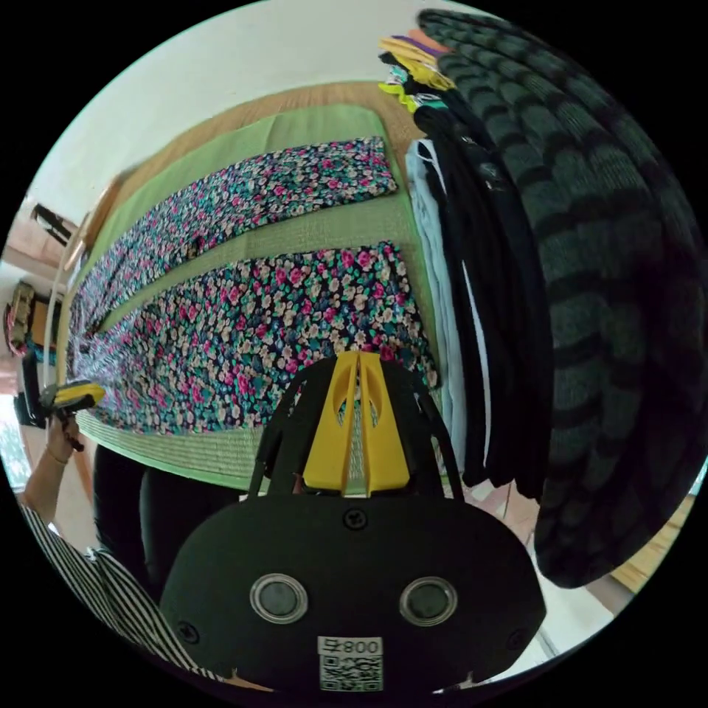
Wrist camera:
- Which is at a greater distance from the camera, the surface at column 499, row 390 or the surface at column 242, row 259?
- the surface at column 242, row 259
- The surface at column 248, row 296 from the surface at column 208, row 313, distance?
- 2.4 inches
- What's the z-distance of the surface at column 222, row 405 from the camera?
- 7.6 inches
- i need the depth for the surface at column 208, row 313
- 8.0 inches
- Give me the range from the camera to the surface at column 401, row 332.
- 7.3 inches
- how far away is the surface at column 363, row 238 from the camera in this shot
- 8.0 inches
